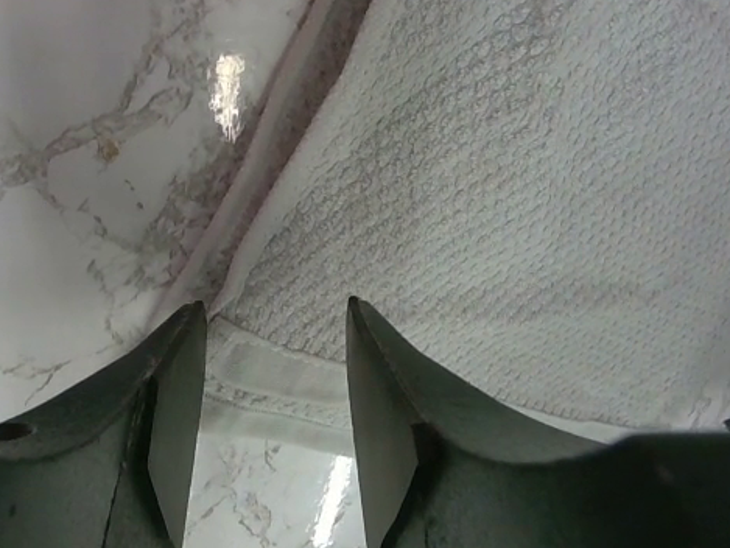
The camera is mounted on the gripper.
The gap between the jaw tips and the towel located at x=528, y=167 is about 89 millimetres.
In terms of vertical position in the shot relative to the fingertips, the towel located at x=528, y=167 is further up.
